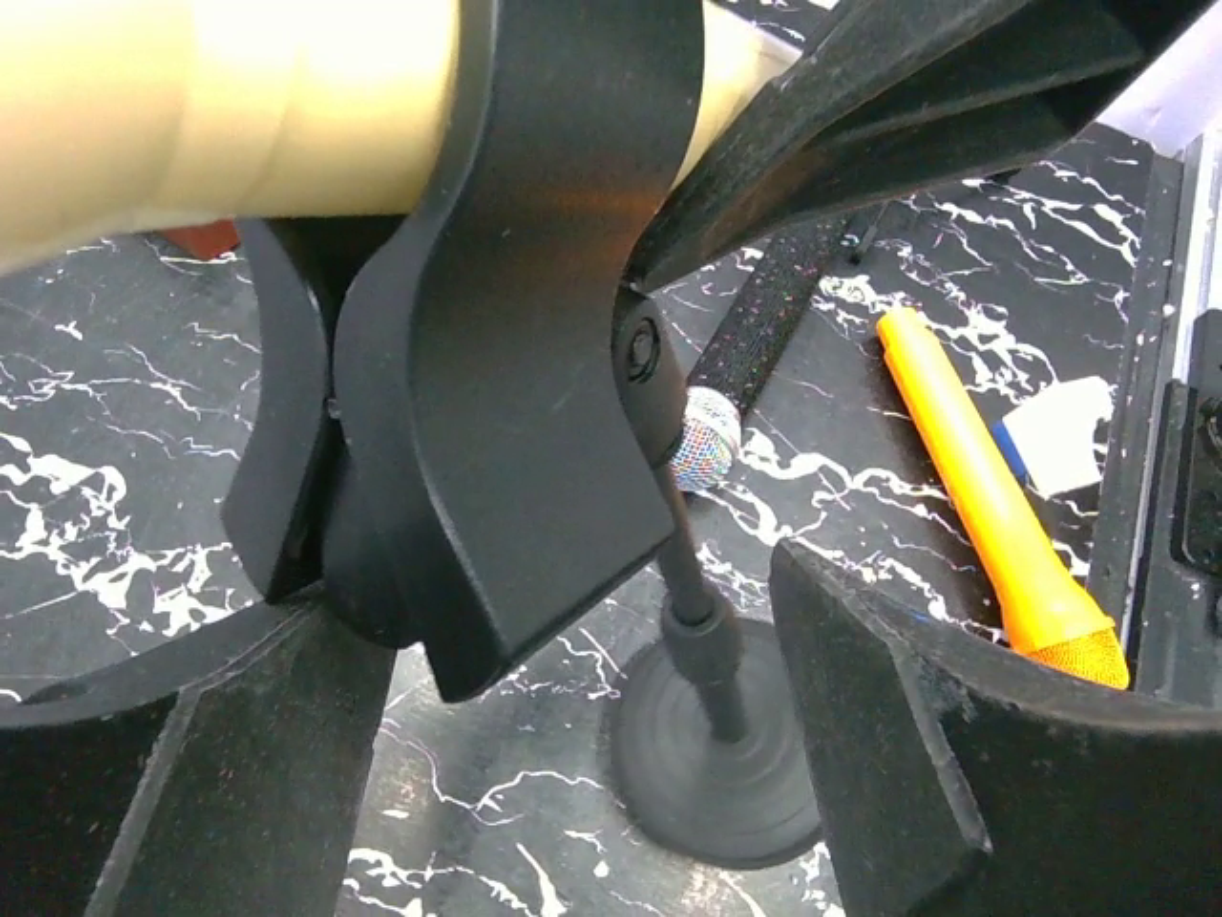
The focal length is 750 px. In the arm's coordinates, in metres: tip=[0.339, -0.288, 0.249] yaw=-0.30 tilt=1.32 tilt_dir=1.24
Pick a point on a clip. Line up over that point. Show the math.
Clip: at (516, 344)
Going straight down, the gripper lands at: (587, 556)
Error right in the image ~ -0.016 m
Error up in the image ~ 0.001 m
Image right, in the arm's axes = (cos(yaw), sin(yaw)) = (cos(-0.30), sin(-0.30)) = (0.955, -0.296)
Image up, in the arm's axes = (-sin(yaw), cos(yaw)) = (0.296, 0.955)
Move = error right * image right + error up * image up = -0.016 * (0.955, -0.296) + 0.001 * (0.296, 0.955) = (-0.015, 0.006) m
New position = tip + move = (0.339, -0.288) + (-0.015, 0.006) = (0.324, -0.282) m
Length of the move = sqrt((-0.015)**2 + 0.006**2) = 0.016 m
Already lined up (within 0.02 m)? 0.016 < 0.02, so yes
